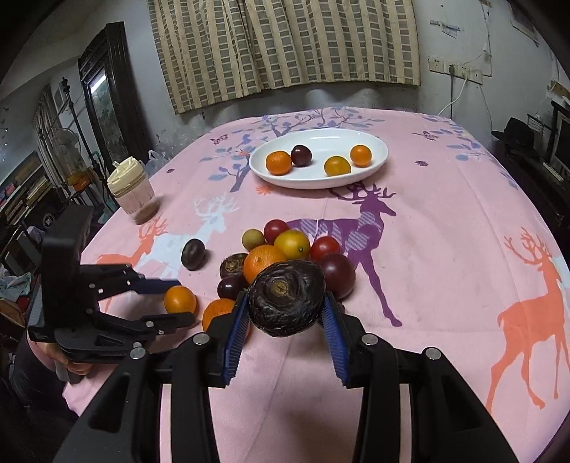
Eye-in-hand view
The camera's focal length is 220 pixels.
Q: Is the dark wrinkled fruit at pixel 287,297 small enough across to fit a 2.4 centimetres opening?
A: no
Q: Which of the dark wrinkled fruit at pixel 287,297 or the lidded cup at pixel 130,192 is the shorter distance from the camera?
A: the dark wrinkled fruit
